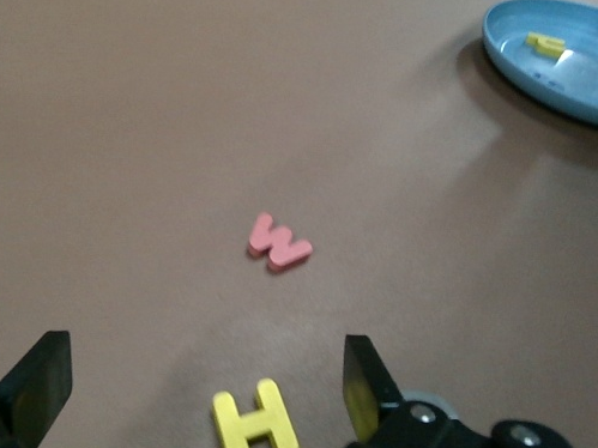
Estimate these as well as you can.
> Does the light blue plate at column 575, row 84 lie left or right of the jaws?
right
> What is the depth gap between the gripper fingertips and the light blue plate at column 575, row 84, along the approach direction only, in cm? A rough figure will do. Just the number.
26
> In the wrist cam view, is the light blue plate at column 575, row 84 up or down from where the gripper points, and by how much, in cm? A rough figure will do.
up by 13
